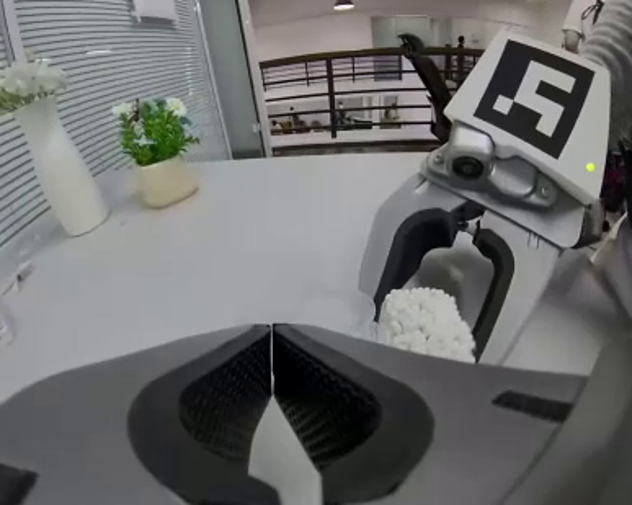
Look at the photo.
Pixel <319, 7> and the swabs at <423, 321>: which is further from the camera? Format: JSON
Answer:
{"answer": "pixel <319, 7>"}
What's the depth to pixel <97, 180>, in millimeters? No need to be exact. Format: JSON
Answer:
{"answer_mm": 534}
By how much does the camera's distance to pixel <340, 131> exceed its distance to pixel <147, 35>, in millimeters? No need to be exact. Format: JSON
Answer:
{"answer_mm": 2138}
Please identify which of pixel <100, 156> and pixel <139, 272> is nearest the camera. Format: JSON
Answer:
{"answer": "pixel <139, 272>"}
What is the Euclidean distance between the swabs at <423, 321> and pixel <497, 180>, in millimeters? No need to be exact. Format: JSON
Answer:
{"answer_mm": 87}
